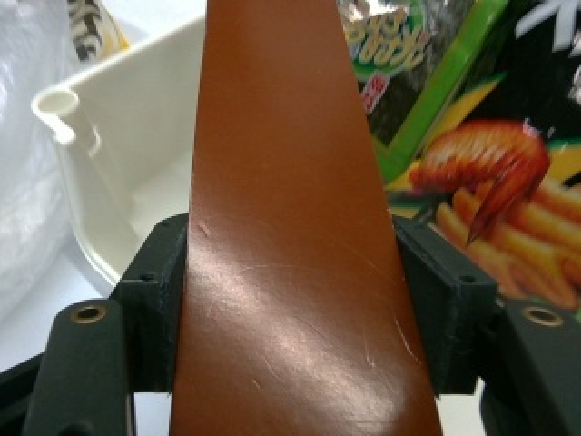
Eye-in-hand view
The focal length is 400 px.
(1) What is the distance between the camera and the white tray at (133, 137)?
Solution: Judging by eye, the white tray at (133, 137) is 203 mm from the camera.
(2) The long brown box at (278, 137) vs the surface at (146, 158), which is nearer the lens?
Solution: Checking the long brown box at (278, 137) against the surface at (146, 158), the one with less depth is the long brown box at (278, 137).
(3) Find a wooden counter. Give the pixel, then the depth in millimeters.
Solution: I can't spot any wooden counter.
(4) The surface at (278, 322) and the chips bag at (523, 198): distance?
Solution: The estimated distance from the chips bag at (523, 198) to the surface at (278, 322) is 120 mm.
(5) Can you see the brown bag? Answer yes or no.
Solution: No.
